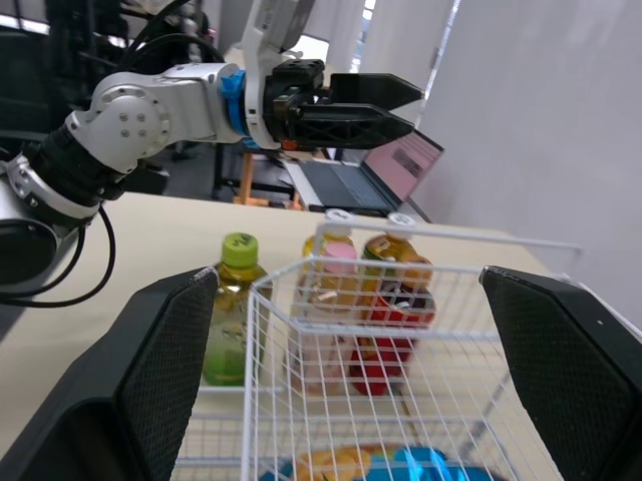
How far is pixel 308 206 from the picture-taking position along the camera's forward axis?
1.044 metres

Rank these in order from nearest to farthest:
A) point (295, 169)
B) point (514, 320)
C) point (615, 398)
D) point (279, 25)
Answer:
point (615, 398), point (514, 320), point (279, 25), point (295, 169)

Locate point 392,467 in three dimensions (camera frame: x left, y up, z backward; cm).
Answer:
(-3.9, -12.5, -21.6)

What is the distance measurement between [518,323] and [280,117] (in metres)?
0.214

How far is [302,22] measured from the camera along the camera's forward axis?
0.252 metres

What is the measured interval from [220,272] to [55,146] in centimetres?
14.9

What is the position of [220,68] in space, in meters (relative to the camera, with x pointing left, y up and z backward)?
(0.074, 0.125, -0.279)

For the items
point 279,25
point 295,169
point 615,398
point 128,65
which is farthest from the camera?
point 295,169

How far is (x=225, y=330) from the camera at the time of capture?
329 millimetres

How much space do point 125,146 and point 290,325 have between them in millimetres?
175

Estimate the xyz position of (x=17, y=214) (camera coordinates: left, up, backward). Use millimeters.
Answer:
(210, 19, -266)

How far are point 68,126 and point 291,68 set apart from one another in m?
0.164

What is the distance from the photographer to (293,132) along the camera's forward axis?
264mm

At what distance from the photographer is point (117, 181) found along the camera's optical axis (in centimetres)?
30.4

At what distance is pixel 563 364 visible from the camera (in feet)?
0.232

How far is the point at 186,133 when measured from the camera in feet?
0.963

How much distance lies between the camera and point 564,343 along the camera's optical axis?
7.0 cm

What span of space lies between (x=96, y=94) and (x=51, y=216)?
94mm

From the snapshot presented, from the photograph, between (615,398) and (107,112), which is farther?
(107,112)

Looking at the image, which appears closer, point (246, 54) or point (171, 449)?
point (171, 449)

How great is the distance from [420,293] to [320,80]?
193 millimetres

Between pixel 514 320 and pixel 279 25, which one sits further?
pixel 279 25

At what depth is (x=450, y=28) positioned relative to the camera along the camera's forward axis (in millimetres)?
1265
